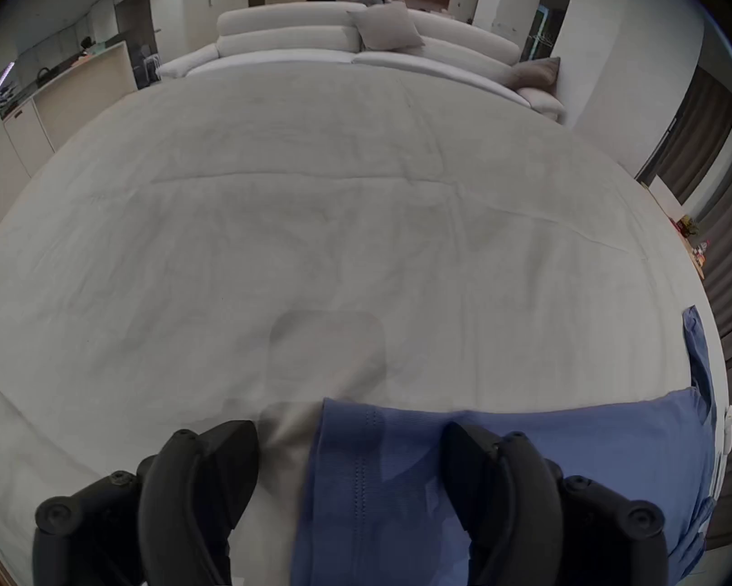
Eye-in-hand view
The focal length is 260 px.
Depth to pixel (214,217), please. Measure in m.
Around 0.142 meters.

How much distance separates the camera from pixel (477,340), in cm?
Estimated at 12.3 centimeters.

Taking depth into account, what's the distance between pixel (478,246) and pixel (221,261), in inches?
My estimate is 6.1 inches.

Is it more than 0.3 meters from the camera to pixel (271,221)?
No.

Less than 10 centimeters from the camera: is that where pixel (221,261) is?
No.

